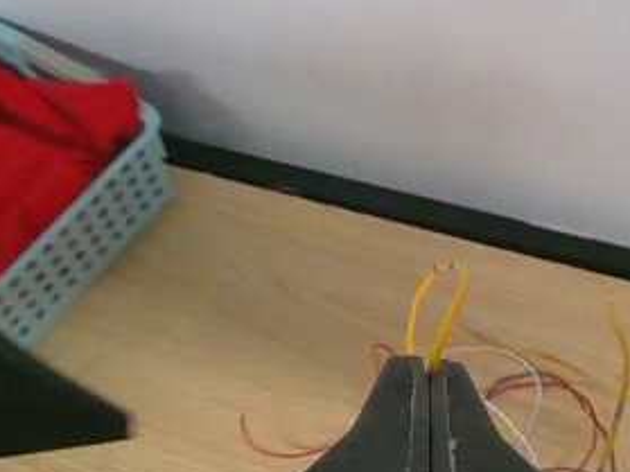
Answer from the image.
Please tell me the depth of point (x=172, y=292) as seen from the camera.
About 649 millimeters from the camera.
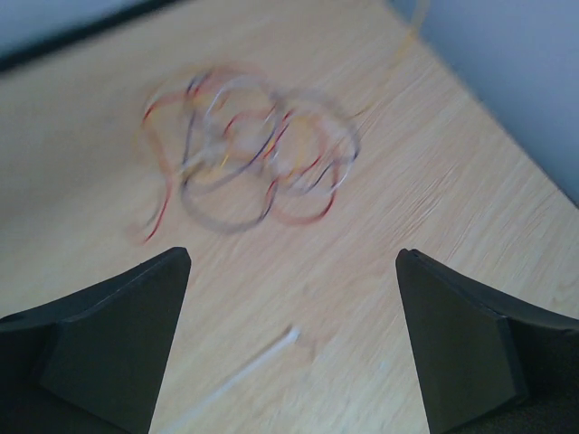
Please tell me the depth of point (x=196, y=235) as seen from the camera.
About 324 millimeters from the camera.
